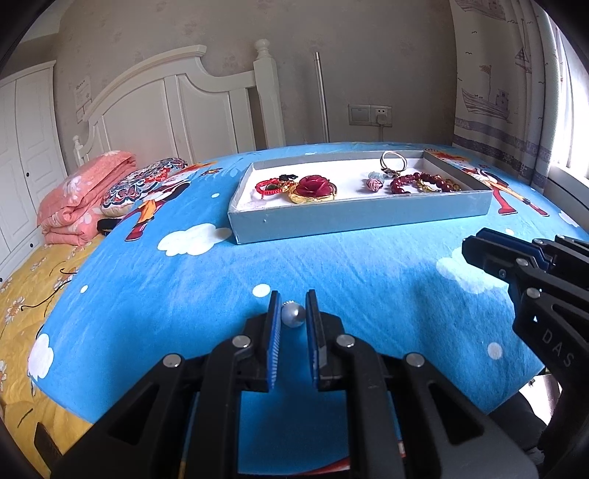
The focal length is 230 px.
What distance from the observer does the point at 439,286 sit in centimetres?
13.5

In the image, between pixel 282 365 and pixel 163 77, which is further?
pixel 163 77

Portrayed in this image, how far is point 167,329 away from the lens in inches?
5.16

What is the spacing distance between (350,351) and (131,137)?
53.21 inches

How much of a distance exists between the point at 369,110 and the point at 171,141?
0.892 metres

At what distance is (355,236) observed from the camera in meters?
0.195

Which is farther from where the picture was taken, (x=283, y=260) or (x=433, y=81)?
(x=433, y=81)

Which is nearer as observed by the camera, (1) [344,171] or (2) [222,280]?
(2) [222,280]

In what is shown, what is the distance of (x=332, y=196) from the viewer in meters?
0.249

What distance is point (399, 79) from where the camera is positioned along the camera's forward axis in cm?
64.3

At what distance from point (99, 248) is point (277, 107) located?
762 millimetres

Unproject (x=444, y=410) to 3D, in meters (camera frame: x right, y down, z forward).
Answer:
(0.045, 0.050, 0.042)

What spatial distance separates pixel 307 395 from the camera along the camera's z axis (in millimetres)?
93

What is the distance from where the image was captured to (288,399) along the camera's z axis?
9.2 centimetres

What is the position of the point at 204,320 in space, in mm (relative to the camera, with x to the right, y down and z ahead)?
(-59, 52, 138)

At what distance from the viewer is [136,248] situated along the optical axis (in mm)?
225

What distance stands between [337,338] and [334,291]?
72 mm
